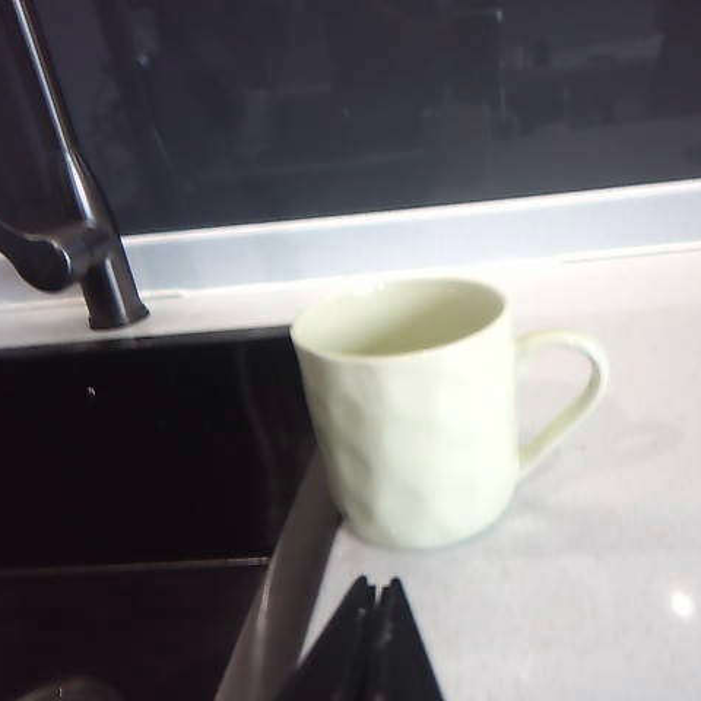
Does the width of the mug exceed 30 cm? Yes or no?
Answer:
no
What's the z-distance of the mug from the camera?
Answer:
about 24.1 cm
